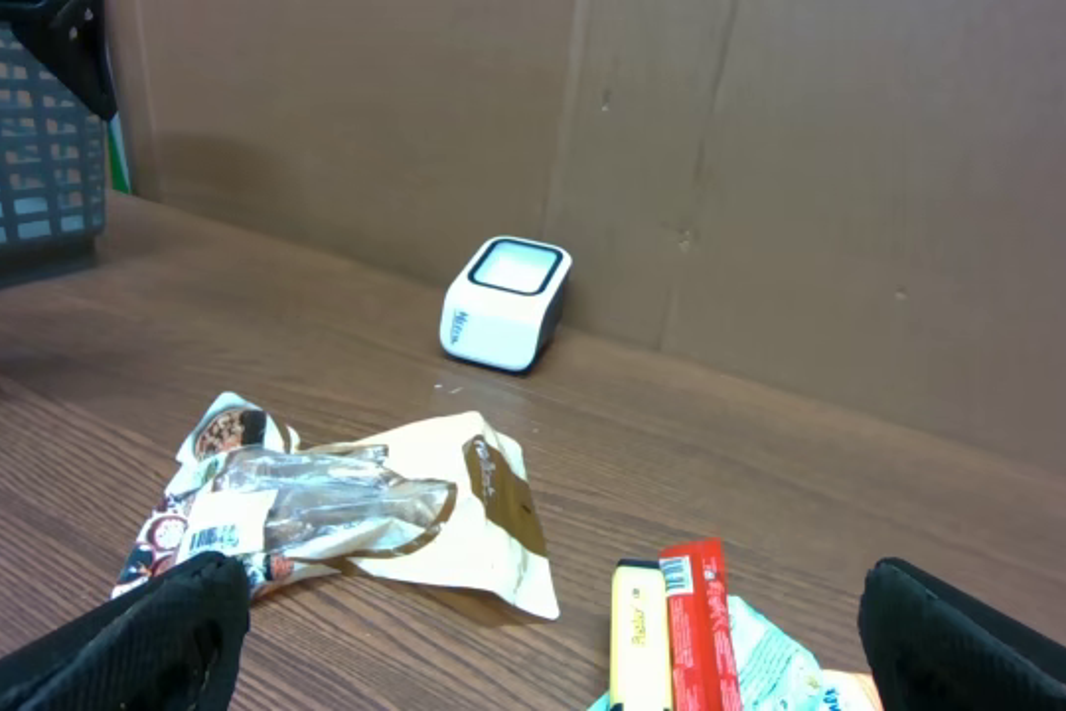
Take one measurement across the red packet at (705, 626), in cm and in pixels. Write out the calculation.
Actual size ≈ 2.7 cm
Edge pixels: (670, 630), (729, 624)
Size in pixels = sqrt((729 - 670)^2 + (630 - 624)^2) = 59 px
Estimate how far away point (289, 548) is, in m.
0.313
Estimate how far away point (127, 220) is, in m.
0.811
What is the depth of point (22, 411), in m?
0.422
